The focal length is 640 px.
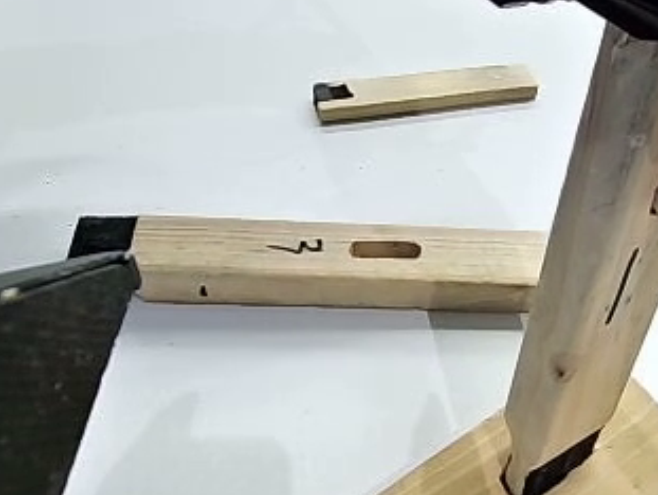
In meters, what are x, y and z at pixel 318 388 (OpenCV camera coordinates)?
(-0.004, 0.058, 0.271)

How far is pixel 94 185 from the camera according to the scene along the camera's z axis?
35.6 centimetres

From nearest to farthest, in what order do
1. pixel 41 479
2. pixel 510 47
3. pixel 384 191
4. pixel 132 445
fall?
pixel 41 479, pixel 132 445, pixel 384 191, pixel 510 47

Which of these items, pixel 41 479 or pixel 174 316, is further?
pixel 174 316

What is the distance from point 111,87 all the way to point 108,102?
0.015 m

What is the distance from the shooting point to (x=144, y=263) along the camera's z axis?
289 millimetres

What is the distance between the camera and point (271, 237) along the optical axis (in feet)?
0.980

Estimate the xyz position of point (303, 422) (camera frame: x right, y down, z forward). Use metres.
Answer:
(-0.009, 0.070, 0.262)

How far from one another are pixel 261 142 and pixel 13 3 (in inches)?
9.05

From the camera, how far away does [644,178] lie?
0.469ft

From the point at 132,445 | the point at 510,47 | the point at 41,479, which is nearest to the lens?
the point at 41,479

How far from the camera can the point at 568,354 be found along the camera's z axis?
0.582ft

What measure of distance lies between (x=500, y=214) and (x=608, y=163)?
188 mm

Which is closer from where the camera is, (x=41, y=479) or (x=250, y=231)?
(x=41, y=479)

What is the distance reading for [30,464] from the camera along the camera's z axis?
0.264 ft

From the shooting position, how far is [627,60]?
0.130 meters

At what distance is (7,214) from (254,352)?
0.495 ft

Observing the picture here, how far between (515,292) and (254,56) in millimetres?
249

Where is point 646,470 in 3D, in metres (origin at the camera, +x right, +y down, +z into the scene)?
(0.117, 0.083, 0.224)

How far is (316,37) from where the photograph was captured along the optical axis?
0.447 metres

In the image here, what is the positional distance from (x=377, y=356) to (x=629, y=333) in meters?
0.120

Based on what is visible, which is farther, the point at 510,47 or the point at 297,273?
the point at 510,47

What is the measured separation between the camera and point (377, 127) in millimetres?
382
